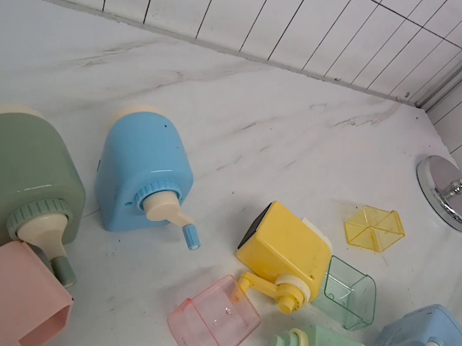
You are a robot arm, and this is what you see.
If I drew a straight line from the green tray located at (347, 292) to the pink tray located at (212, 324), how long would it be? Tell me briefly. Just about 178 millimeters.
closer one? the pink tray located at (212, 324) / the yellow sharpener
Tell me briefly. The pink tray is closer.
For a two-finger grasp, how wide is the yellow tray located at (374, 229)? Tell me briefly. Something like 73 millimeters.
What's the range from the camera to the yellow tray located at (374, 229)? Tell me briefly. I'd estimate 424 millimeters.
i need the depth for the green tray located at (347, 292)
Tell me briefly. Somewhere near 387 millimeters.
